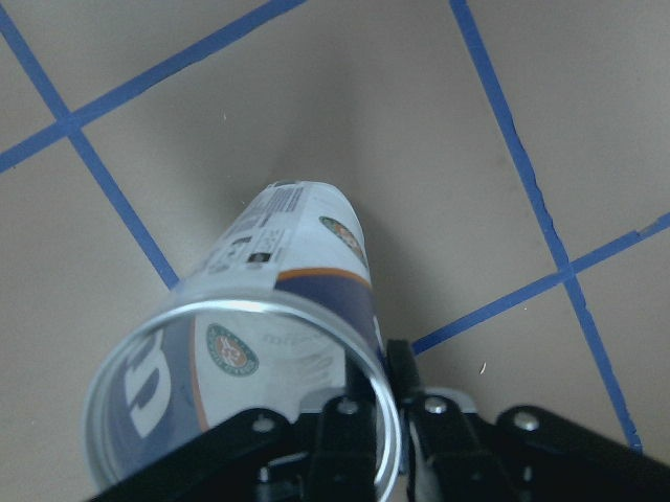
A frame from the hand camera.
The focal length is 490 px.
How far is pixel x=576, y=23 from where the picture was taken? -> 0.294 m
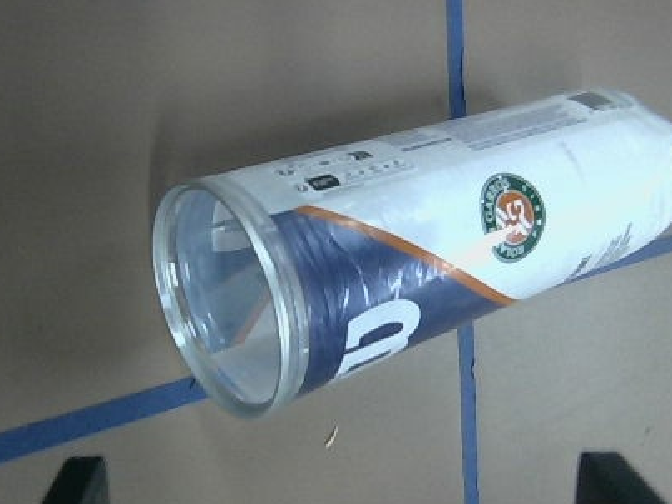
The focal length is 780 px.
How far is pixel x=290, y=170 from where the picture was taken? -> 0.227 m
